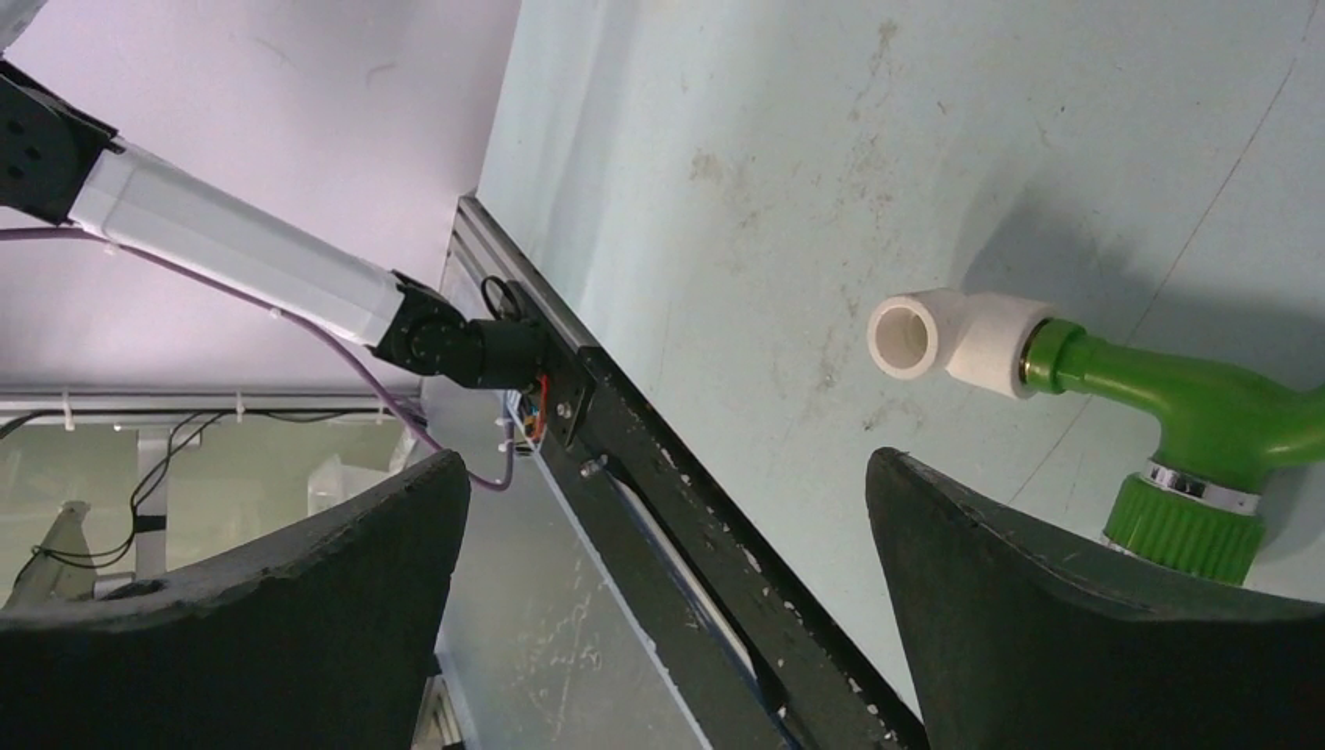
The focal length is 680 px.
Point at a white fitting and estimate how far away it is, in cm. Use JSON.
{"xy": [946, 328], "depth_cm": 25.3}
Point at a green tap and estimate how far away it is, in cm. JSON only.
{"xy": [1239, 422], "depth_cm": 19.5}
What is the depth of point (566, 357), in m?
0.575
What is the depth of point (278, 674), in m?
0.078
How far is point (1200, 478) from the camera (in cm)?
19.9
